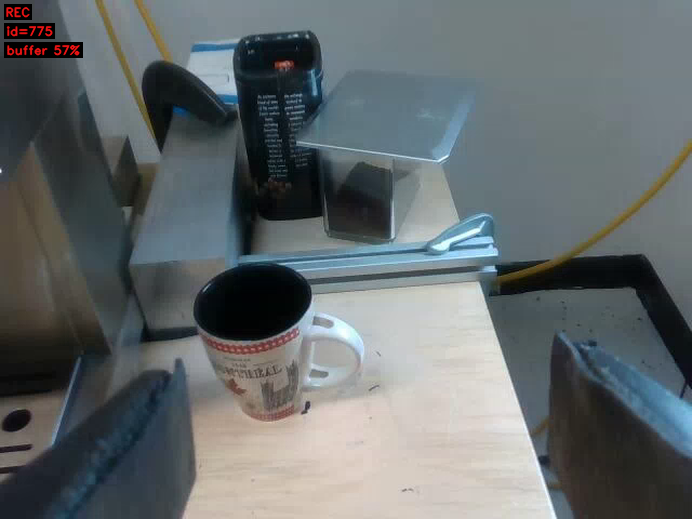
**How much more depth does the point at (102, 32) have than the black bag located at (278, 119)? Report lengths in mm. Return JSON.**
{"result_mm": 453}

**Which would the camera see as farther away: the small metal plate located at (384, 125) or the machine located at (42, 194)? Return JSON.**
{"result": "small metal plate"}

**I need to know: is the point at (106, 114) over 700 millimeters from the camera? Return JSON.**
{"result": true}

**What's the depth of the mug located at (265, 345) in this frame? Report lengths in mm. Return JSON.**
{"result_mm": 433}

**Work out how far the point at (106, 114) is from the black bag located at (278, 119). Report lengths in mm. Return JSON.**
{"result_mm": 660}

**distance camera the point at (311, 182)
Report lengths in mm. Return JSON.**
{"result_mm": 684}

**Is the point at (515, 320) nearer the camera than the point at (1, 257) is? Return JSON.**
{"result": false}

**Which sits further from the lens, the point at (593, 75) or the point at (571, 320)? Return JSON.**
{"result": "point at (571, 320)"}

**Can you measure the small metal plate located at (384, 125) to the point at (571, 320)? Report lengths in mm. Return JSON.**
{"result_mm": 1228}

